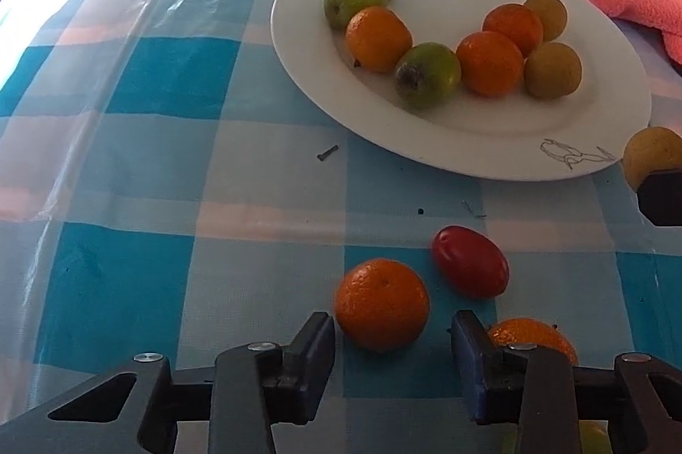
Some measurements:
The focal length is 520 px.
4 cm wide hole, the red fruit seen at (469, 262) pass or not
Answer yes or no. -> yes
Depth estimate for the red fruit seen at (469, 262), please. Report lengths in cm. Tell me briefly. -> I'd say 18.0 cm.
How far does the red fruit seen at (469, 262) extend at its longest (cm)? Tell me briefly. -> Probably 3.1 cm.
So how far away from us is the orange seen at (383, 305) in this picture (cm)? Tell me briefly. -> Roughly 15.0 cm from the viewpoint.
